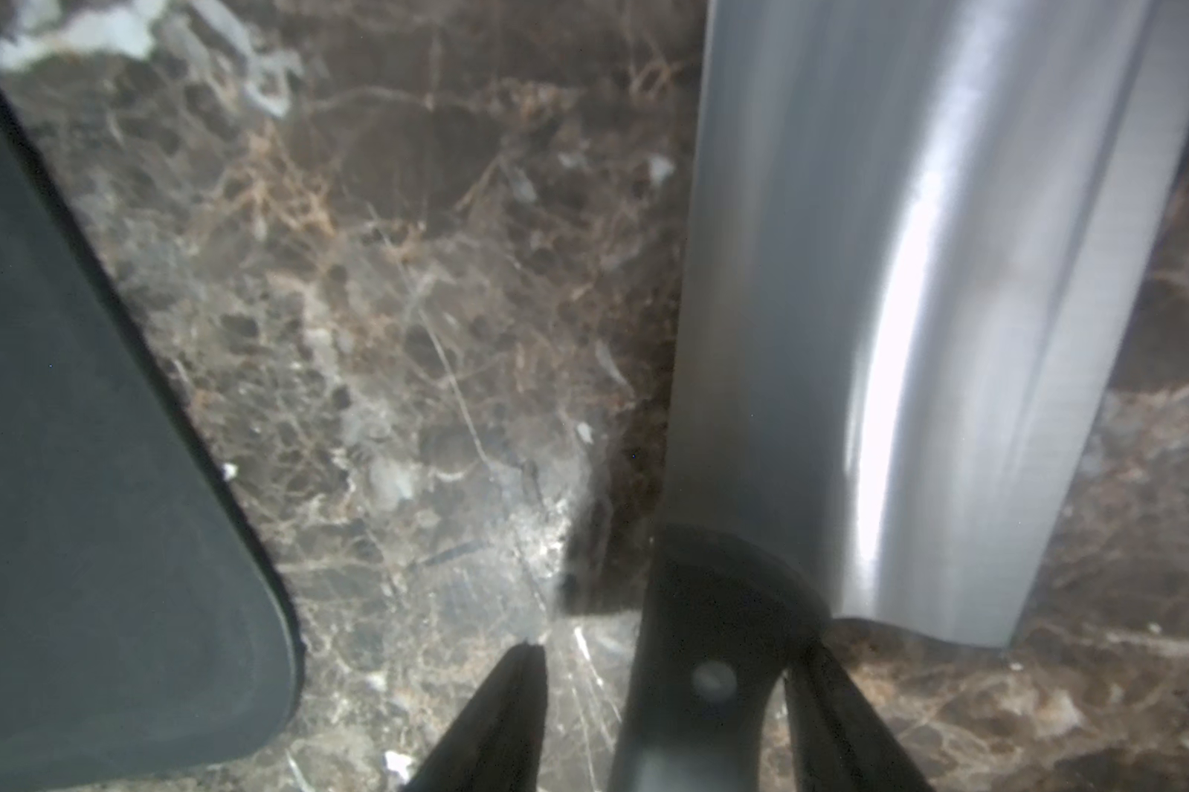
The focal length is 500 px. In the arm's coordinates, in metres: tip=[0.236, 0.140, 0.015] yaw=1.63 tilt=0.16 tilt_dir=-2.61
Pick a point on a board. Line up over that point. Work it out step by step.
Board: at (68, 464)
Spot straight below the gripper: (662, 662)
Error right in the picture ≈ -0.121 m
Error up in the picture ≈ 0.030 m
Picture right, in the arm's axes = (cos(yaw), sin(yaw)) = (cos(1.63), sin(1.63)) = (-0.059, 0.998)
Picture up, in the arm's axes = (-sin(yaw), cos(yaw)) = (-0.998, -0.059)
Move = error right * picture right + error up * picture up = -0.121 * (-0.059, 0.998) + 0.030 * (-0.998, -0.059) = (-0.023, -0.123) m
Target = tip + move = (0.236, 0.140) + (-0.023, -0.123) = (0.213, 0.017) m
Length of the move = sqrt((-0.023)^2 + (-0.123)^2) = 0.125 m
Lined up before moving (within 0.02 m)? 0.125 >= 0.02, so no
